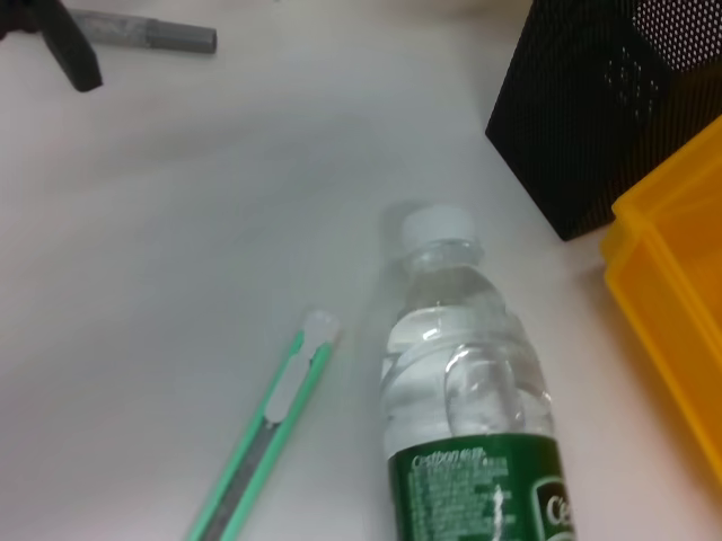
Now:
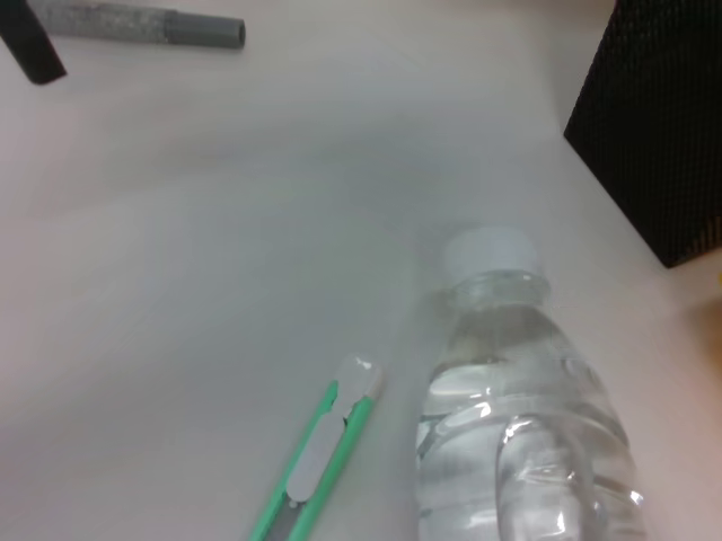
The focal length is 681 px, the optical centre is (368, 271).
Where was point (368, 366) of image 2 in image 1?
[329, 320]
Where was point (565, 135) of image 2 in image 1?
[486, 133]
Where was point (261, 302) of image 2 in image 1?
[238, 269]
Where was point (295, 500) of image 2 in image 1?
[271, 422]
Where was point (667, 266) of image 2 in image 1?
[563, 240]
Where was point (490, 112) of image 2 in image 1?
[426, 113]
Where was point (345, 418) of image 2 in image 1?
[310, 359]
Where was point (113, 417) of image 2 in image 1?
[118, 362]
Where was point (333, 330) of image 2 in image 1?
[298, 292]
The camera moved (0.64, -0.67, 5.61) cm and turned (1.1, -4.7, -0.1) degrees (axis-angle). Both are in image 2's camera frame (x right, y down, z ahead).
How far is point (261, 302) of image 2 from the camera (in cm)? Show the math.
Match in image 1: (238, 269)
Lens distortion: small
With the camera's turn undone = (238, 269) rotated by (-1.1, 4.7, 0.1) degrees = (295, 282)
Shift in x = 295 − 261 = 34 px
Pixels from centre = 295 − 368 = -73 px
Depth = (focal length × move right − pixels from centre × move ahead) / shift = (681 × 0.64 − (-73) × 5.61) / 34 = (435.84 − (-409.53)) / 34 = 845.37 / 34 = 24.9 cm
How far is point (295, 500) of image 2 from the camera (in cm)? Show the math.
Match in image 1: (271, 422)
Lens distortion: small
With the camera's turn undone = (271, 422) rotated by (-1.1, 4.7, 0.1) degrees = (327, 434)
Shift in y = 434 − 500 = -66 px
Pixels from centre = 434 − 271 = 163 px
Depth = (focal length × move down − pixels from centre × move ahead) / shift = (681 × (-0.67) − 163 × 5.61) / (-66) = (-456.27 − 914.43) / (-66) = -1370.7 / (-66) = 20.8 cm
